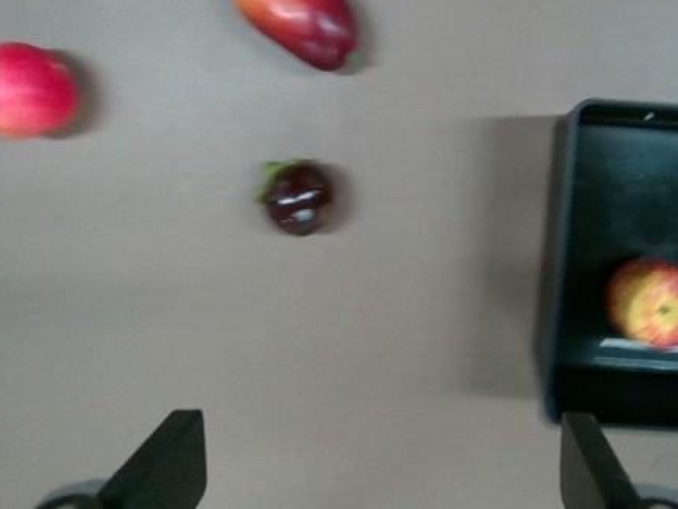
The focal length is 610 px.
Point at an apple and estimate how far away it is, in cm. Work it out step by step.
Location: (656, 298)
Edges: (643, 340), (671, 262)
Size in the image = sqrt((671 - 643)^2 + (340 - 262)^2) = 83 px
Physical size: about 6.6 cm
Distance = focal length * physical size / size in the image = 610 * 6.6 / 83 = 48.5 cm
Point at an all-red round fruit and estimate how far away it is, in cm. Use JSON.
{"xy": [14, 91], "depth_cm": 45.4}
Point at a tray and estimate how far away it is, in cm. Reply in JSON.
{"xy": [642, 186], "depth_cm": 52.0}
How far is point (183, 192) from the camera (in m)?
0.529
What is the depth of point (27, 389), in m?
0.562
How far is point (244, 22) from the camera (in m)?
0.505
